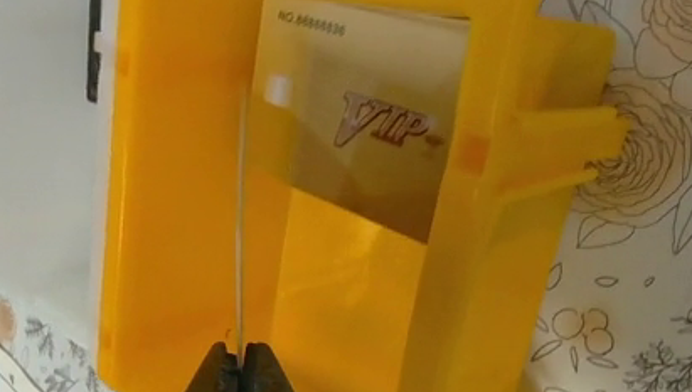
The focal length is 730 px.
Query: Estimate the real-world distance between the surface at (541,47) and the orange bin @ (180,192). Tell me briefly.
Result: Around 0.118 m.
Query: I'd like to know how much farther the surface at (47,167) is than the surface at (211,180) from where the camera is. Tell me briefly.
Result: Something like 0.089 m.
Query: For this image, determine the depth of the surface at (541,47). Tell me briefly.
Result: Depth: 0.166 m.
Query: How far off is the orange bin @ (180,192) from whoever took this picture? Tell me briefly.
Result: Roughly 0.231 m.
